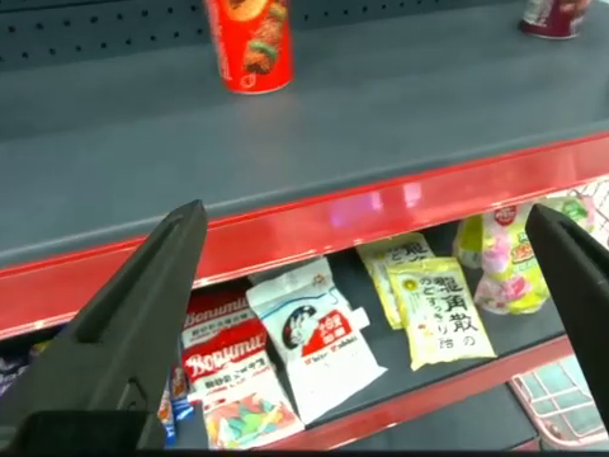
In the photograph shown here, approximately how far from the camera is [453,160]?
29.1cm

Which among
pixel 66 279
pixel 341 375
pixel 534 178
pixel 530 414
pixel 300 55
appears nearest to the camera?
pixel 66 279

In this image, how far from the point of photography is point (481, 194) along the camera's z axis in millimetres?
302

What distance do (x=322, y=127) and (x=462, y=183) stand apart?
0.117 metres

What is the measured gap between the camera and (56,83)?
432 millimetres

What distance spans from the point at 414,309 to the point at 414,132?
0.398 meters

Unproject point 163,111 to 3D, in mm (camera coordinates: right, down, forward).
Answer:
(-122, -102, 375)

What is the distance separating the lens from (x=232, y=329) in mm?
633

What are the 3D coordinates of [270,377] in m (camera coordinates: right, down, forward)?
(-0.046, 0.208, 0.584)

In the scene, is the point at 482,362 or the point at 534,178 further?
the point at 482,362

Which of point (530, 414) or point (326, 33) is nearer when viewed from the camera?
point (326, 33)

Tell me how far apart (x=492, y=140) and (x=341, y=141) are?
0.114m

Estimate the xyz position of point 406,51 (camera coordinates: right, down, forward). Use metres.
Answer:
(0.110, -0.189, 0.439)

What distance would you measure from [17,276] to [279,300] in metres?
0.424

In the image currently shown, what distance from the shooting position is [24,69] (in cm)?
45.6

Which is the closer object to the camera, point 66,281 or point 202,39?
point 66,281

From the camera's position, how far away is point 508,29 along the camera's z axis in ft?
1.564

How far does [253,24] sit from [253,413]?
0.471 m

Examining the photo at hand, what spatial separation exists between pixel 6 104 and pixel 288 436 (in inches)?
19.30

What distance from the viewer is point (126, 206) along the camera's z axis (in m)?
0.280

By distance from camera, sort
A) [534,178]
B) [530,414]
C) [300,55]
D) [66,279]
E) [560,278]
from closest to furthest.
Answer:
[560,278], [66,279], [534,178], [300,55], [530,414]

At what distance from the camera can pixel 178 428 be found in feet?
1.872

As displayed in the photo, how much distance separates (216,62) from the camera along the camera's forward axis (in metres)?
0.444
